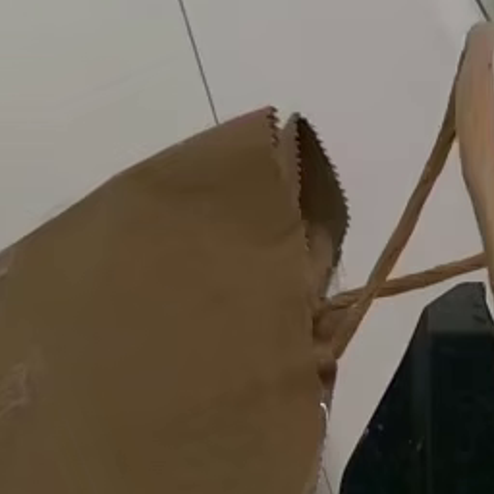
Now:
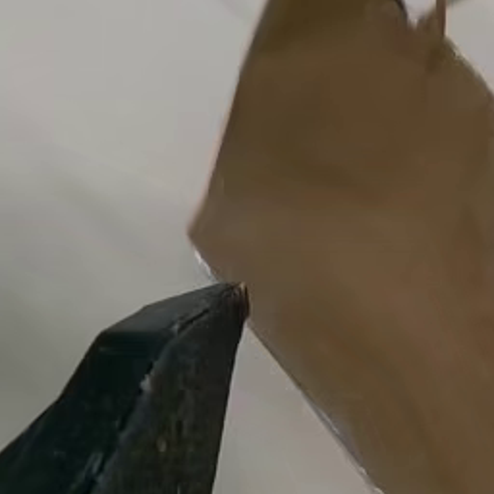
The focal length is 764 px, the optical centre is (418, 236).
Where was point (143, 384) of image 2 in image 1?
on the gripper
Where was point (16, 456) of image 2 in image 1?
on the gripper
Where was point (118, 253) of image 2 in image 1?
out of view
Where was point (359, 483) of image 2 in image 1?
out of view
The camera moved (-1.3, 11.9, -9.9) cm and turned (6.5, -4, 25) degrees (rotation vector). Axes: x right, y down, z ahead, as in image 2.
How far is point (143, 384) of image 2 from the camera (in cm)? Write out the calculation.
Match in image 1: it moves with the camera, so can't triangulate
Depth ≈ 6.9 cm
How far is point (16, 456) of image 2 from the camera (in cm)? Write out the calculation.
Match in image 1: it moves with the camera, so can't triangulate
Depth ≈ 6.2 cm
